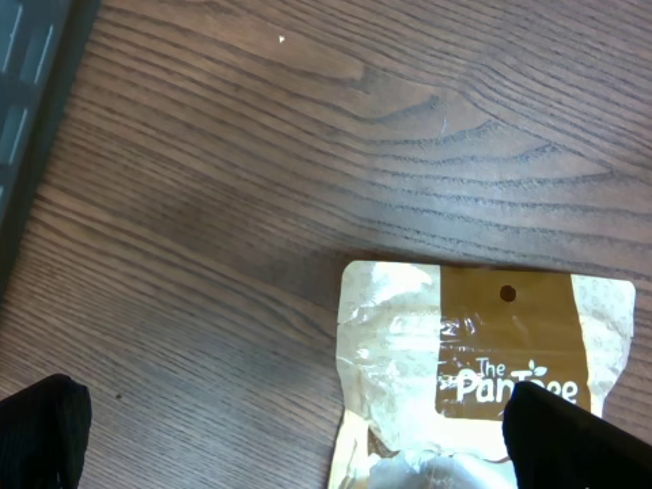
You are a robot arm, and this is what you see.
<question>distance camera the surface at (306, 184)
In mm, please. Reply in plain English.</question>
<answer>Maybe 231 millimeters.</answer>
<question>So which is further, the surface at (382, 307) or the surface at (219, 455)? Reply in plain English.</question>
<answer>My answer is the surface at (219, 455).</answer>
<question>Depth of the surface at (215, 49) from the viewer, in mm? Reply in plain English.</question>
<answer>Roughly 223 millimeters from the viewpoint.</answer>
<question>How much is the distance from the surface at (635, 154) to the surface at (306, 184), in mm? Reply in plain English.</question>
<answer>Roughly 163 millimeters.</answer>
<question>What distance is the surface at (635, 154) from the camera at, in mm? Reply in plain English.</question>
<answer>Looks like 229 millimeters.</answer>
